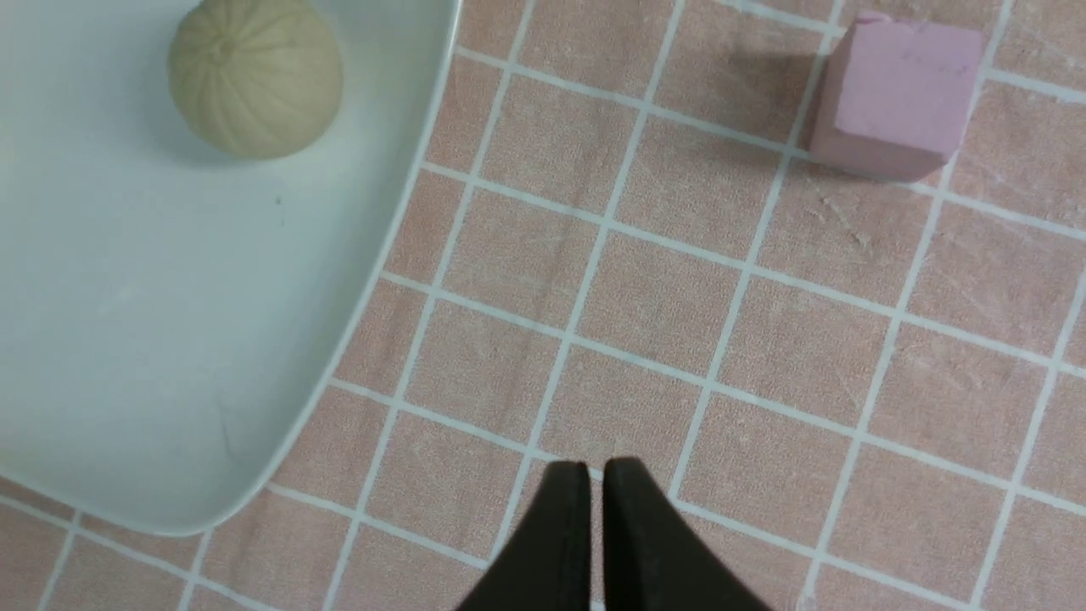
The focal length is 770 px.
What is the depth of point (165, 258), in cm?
26.9
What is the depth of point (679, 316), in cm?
25.2
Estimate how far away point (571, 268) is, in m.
0.256
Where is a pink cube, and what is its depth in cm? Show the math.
Position in the image: (892, 121)
Opposite edges: (826, 82), (968, 113)
Span in pixels = √((968 - 826)² + (113 - 82)²) = 145 px
Physical span ≈ 3.9 cm
Depth = focal length × physical span / span in pixels = 770 × 3.9 / 145 = 20.7 cm
